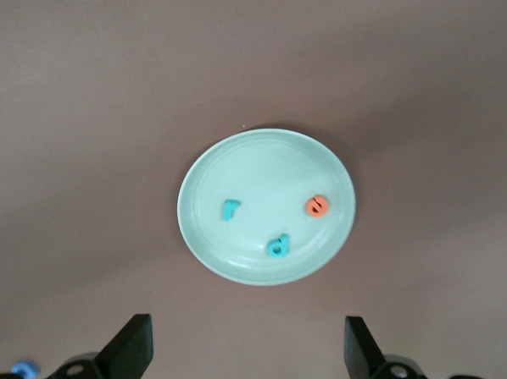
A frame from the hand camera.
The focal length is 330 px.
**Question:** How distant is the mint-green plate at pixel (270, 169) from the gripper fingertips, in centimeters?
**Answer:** around 22.5 centimeters

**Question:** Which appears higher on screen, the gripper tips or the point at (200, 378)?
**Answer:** the gripper tips

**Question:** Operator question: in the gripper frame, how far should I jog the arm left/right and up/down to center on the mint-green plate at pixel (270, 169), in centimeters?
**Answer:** 0.9 centimeters right; 7.4 centimeters up

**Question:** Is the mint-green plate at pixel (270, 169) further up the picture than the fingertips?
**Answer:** yes

